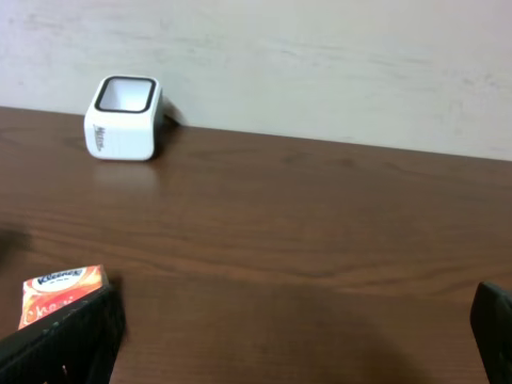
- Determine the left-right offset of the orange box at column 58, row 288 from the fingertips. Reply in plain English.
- 17.2 cm left, roughly.
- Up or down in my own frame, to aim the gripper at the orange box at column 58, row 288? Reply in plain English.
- It's down.
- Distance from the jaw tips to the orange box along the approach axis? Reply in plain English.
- Still 12.4 cm.
